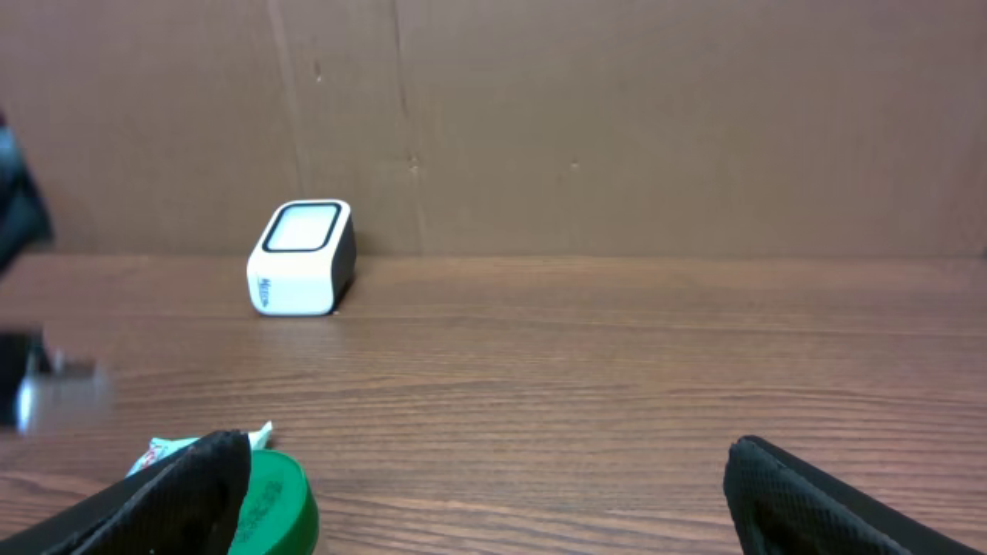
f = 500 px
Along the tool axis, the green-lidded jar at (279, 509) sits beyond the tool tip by 0.075 m.
